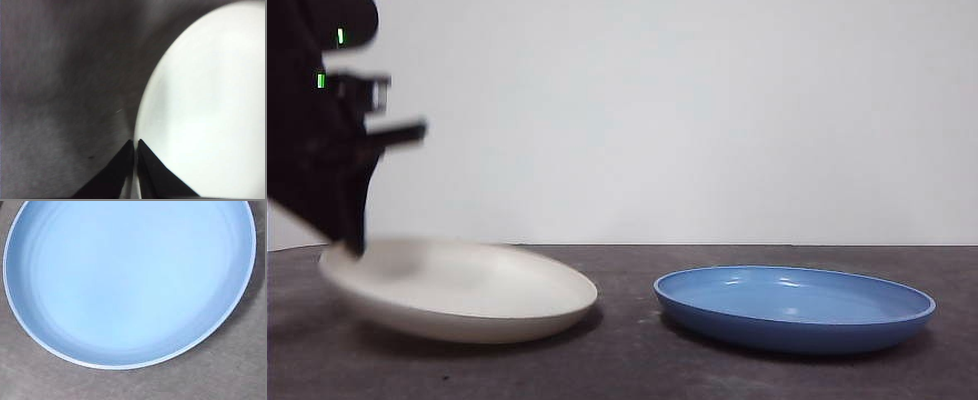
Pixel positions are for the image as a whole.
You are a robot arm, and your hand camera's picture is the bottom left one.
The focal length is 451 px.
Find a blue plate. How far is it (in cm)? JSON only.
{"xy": [130, 251], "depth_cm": 37.8}
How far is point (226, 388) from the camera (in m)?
0.32
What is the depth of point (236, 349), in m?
0.33
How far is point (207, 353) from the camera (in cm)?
33.7
